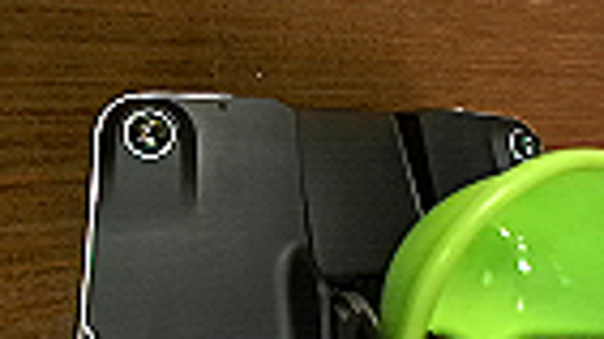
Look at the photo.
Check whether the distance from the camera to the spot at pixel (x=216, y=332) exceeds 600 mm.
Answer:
no
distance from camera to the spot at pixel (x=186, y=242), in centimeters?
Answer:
That's 42.0 cm.
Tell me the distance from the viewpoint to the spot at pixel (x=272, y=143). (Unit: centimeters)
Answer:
Roughly 47.7 cm.
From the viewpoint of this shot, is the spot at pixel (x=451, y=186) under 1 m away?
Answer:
yes
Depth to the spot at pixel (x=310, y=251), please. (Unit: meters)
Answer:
That's 0.448 m.
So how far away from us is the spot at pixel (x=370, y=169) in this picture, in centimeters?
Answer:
Somewhere near 56.1 cm.
